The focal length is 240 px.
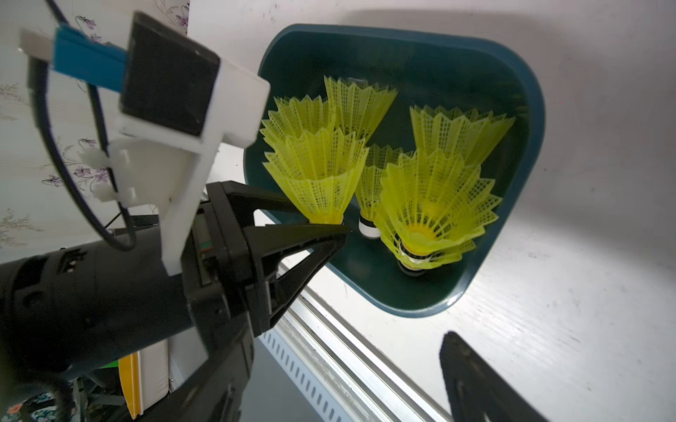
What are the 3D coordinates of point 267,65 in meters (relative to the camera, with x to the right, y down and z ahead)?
(-0.070, -0.133, 0.233)

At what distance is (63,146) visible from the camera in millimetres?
467

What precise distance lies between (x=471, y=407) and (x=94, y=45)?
16.8cm

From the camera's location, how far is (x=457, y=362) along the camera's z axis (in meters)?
0.082

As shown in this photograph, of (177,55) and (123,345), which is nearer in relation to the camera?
(177,55)

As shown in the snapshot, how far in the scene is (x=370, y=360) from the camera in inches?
9.91

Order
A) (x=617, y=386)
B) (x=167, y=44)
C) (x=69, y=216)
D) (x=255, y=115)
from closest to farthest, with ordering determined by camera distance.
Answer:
(x=167, y=44)
(x=255, y=115)
(x=617, y=386)
(x=69, y=216)

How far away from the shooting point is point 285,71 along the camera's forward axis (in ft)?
0.796

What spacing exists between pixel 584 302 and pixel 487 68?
0.151m

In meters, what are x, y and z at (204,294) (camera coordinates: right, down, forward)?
(-0.058, 0.034, 0.103)

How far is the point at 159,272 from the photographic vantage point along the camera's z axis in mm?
119

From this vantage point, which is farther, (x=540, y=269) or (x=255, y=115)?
(x=540, y=269)

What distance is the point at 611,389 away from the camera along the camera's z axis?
147 millimetres

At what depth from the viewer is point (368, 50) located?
0.180 m

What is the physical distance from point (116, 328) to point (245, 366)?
7.4 centimetres

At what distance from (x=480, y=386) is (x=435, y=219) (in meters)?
0.101

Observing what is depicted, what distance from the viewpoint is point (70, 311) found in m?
0.105

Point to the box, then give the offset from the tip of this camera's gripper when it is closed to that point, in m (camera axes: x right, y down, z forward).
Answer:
(420, 40), offset (0.048, -0.145, 0.046)
